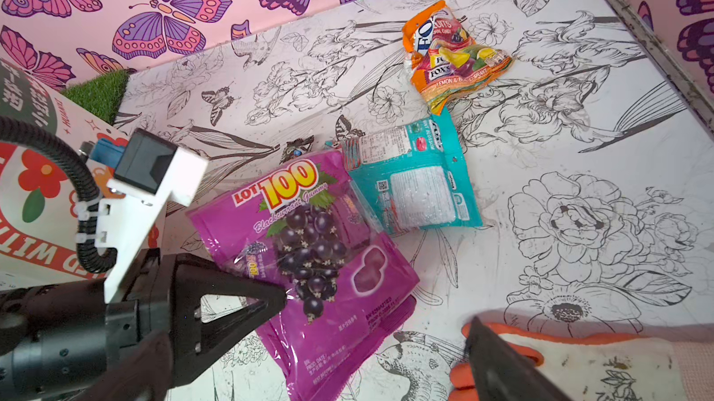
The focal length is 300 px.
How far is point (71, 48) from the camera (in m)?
0.675
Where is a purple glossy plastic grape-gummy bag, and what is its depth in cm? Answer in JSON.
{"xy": [286, 231], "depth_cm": 22.3}
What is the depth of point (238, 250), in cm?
21.7
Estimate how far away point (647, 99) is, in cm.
32.5
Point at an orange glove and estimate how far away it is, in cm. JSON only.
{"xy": [666, 393], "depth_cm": 21.2}
